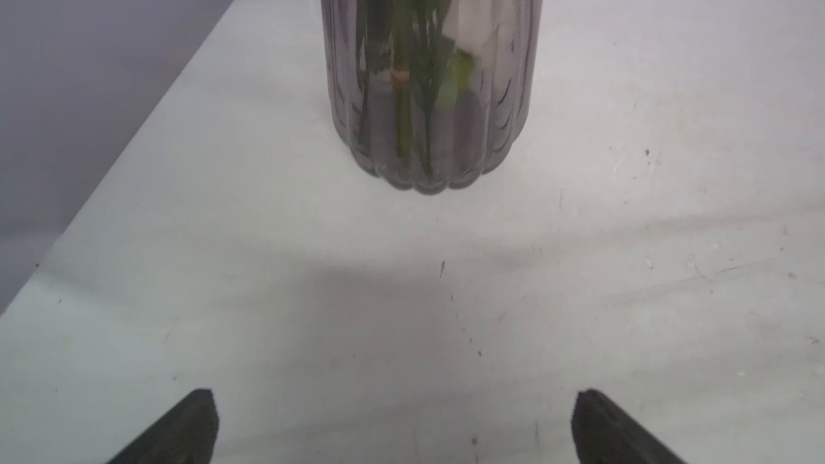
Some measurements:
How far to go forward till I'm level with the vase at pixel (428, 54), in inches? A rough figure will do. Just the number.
3
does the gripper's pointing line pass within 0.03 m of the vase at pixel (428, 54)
nope
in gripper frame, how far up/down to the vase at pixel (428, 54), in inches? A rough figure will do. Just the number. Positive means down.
-3
